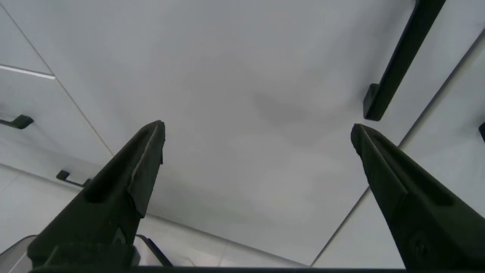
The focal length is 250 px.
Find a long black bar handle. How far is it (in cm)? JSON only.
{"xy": [401, 56], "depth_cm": 14.7}
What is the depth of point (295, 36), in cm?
18.6
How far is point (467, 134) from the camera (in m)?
0.189
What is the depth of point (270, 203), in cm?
38.7
